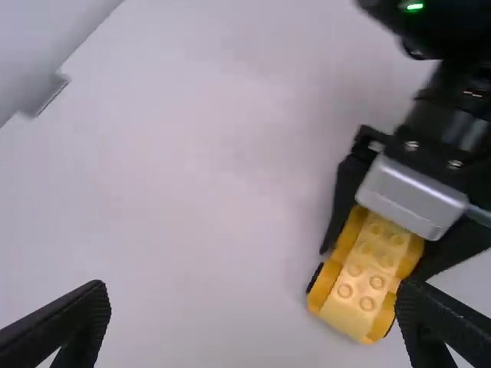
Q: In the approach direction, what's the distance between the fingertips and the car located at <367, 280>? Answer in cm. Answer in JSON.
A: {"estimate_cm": 8.3}
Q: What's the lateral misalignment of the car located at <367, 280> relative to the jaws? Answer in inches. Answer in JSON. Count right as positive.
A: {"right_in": 3.1}
